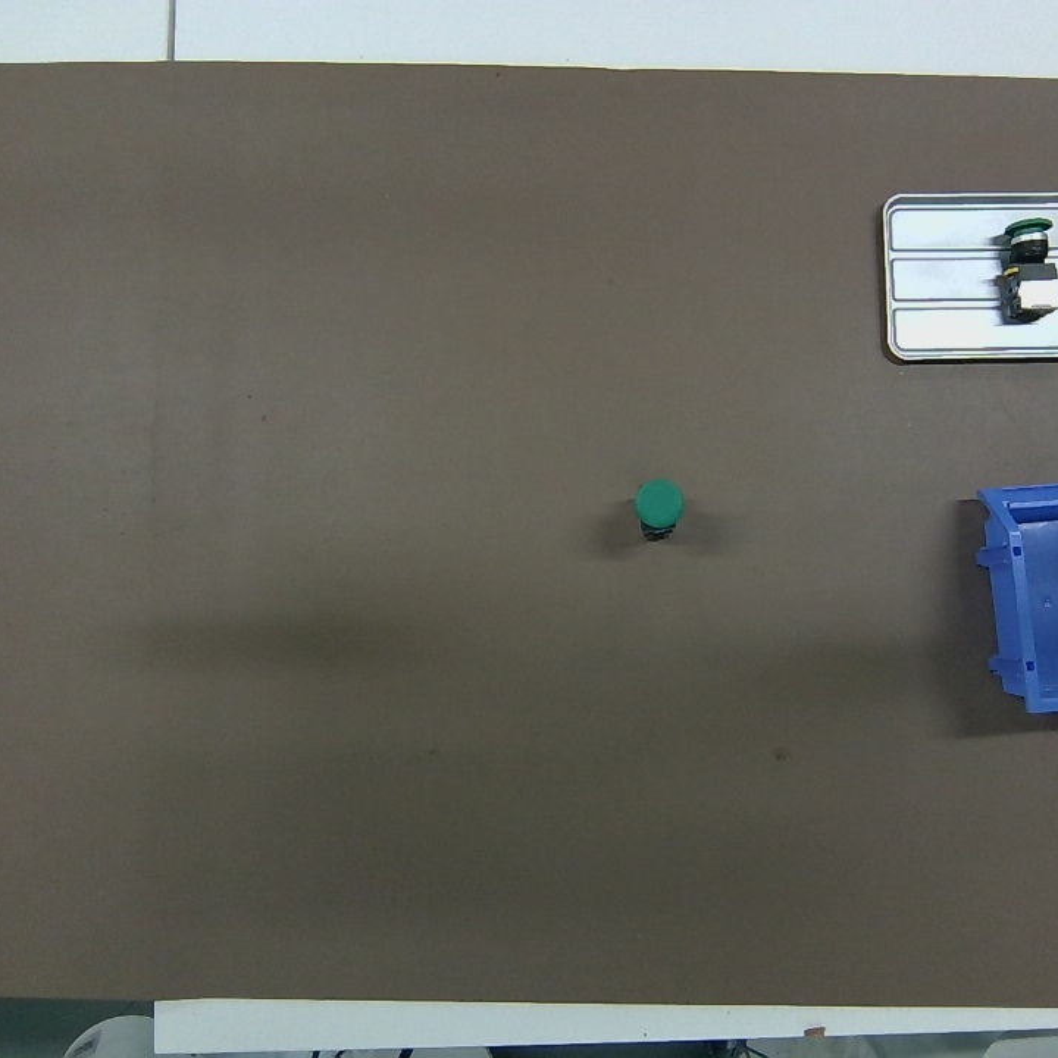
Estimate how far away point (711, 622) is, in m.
0.848
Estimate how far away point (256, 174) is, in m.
0.880
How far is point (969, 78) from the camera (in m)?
0.889
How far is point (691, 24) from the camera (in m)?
0.890
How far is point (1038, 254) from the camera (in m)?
0.856
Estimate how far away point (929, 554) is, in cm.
85.3
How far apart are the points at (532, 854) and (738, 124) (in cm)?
65.2
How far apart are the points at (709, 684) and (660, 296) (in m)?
0.337
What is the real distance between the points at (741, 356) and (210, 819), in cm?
59.0
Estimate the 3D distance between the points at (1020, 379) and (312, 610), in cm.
63.8
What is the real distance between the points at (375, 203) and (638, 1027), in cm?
72.9
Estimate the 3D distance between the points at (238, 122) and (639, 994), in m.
0.815
